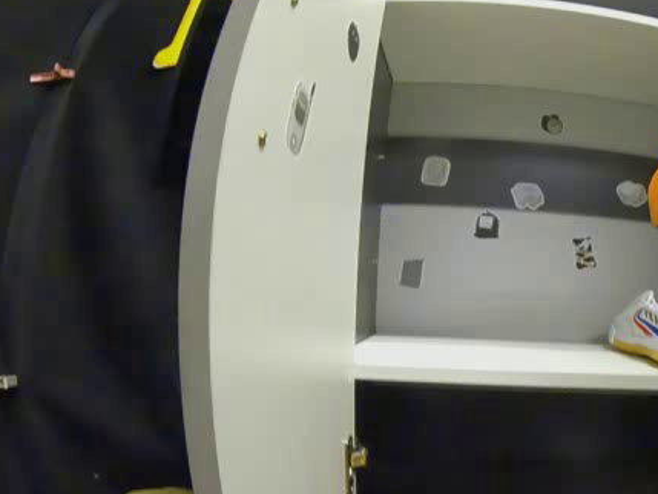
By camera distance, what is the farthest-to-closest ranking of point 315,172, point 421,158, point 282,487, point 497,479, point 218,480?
point 421,158 > point 497,479 > point 315,172 > point 282,487 > point 218,480

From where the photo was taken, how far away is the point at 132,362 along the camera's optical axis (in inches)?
34.03

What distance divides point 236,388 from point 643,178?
69.3 cm

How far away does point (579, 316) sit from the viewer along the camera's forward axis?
2.052 ft

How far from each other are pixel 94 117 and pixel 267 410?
0.95 metres

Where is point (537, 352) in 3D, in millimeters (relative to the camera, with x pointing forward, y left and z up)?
(506, -236, -131)

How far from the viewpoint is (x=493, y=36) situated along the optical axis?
551mm

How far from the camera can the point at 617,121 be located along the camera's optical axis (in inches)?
25.83

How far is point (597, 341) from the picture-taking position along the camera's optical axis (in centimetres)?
61.3

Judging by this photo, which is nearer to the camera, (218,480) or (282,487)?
(218,480)

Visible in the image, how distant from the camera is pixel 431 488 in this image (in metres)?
0.52

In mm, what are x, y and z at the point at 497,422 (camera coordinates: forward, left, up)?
(622, -237, -280)

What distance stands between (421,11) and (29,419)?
40.51 inches

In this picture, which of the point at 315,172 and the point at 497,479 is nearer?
the point at 315,172

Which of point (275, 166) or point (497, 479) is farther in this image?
point (497, 479)

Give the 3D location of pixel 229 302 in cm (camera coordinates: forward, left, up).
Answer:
(19.8, 4.1, -2.4)

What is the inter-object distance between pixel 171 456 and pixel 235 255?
2.687 feet

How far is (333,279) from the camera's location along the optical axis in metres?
0.36

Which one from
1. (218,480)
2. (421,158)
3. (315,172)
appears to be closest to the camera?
(218,480)

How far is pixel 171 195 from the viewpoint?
903 mm

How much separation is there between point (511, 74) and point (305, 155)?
507 mm

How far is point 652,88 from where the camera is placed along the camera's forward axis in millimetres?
580

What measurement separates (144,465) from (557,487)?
763mm
